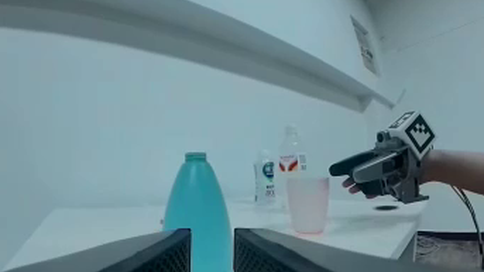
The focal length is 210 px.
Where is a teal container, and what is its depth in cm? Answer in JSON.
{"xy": [196, 206], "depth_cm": 21.1}
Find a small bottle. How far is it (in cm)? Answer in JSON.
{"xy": [264, 168], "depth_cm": 66.8}
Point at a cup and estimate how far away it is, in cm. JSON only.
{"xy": [309, 193], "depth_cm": 33.5}
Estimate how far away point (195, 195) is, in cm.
21.6
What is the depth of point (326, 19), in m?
1.43
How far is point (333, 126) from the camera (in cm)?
143.8
